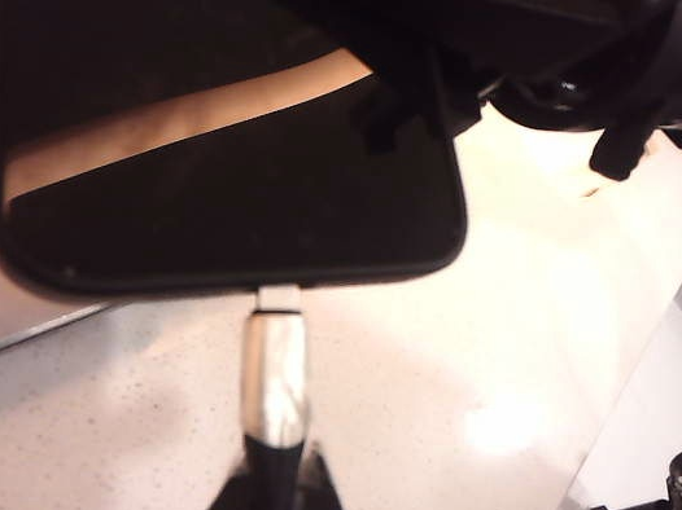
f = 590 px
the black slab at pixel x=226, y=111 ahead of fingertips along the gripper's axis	1.1 inches
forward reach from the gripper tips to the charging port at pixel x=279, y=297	0.4 inches
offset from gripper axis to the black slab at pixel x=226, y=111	left 0.4 inches, up 2.0 inches
